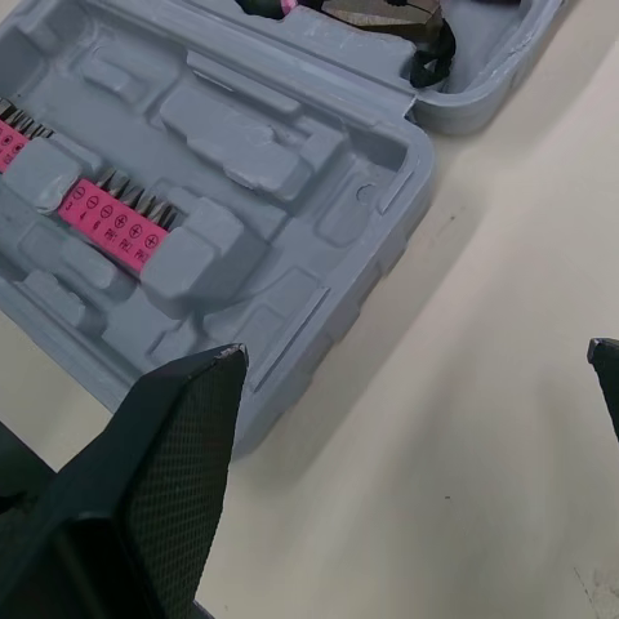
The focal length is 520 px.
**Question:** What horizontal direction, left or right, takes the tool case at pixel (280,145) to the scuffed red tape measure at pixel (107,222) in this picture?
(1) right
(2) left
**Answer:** (2) left

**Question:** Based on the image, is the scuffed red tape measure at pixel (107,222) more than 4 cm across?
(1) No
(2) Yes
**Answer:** (1) No

